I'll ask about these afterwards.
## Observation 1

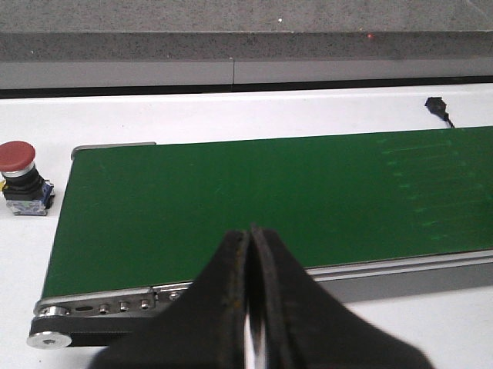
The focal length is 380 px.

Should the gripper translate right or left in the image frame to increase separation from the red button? right
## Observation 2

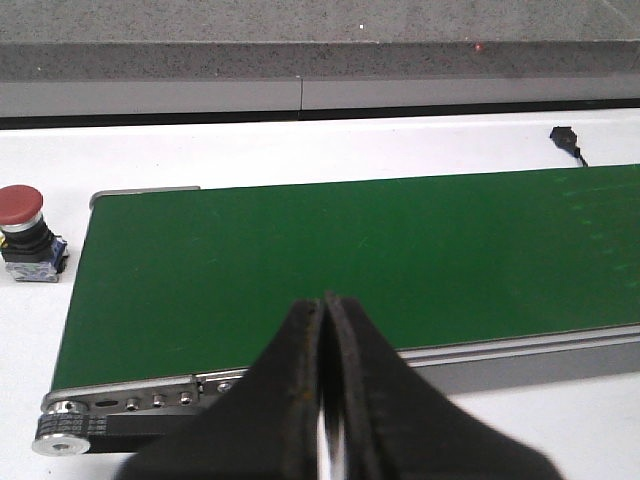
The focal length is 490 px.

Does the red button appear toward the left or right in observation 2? left
